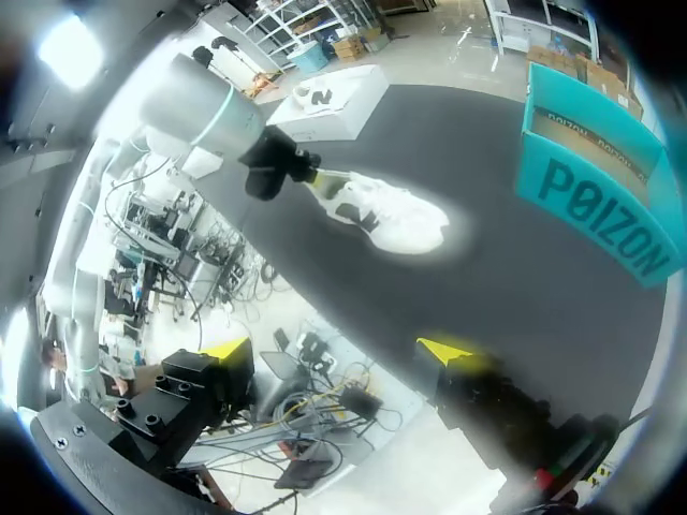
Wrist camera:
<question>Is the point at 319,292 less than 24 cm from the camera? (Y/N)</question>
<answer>N.</answer>
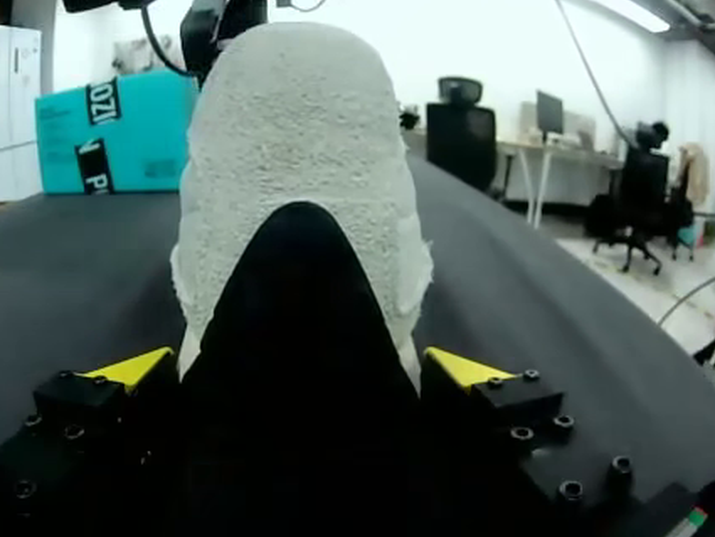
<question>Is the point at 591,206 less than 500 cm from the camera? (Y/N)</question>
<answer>Y.</answer>
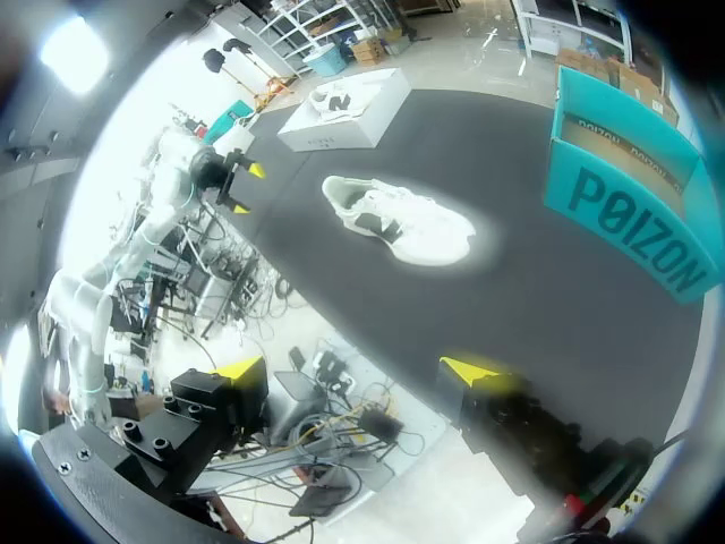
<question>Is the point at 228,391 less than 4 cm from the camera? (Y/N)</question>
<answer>N.</answer>
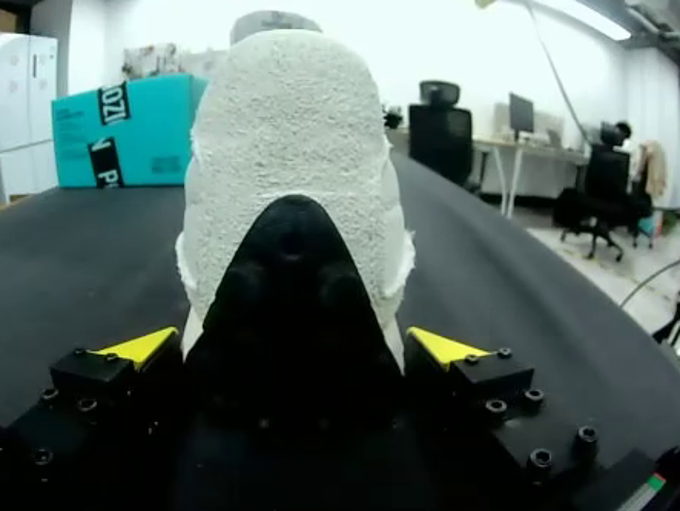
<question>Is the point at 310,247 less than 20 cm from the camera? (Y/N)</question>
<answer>Y.</answer>
